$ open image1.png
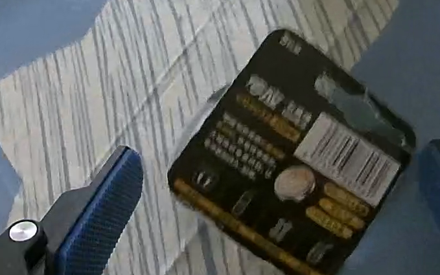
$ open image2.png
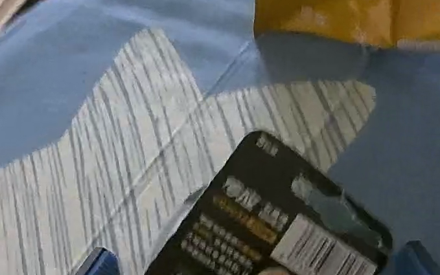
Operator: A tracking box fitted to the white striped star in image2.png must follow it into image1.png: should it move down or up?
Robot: Up.
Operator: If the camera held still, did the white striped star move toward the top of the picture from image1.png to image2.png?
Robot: No.
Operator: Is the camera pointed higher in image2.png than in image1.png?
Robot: Yes.
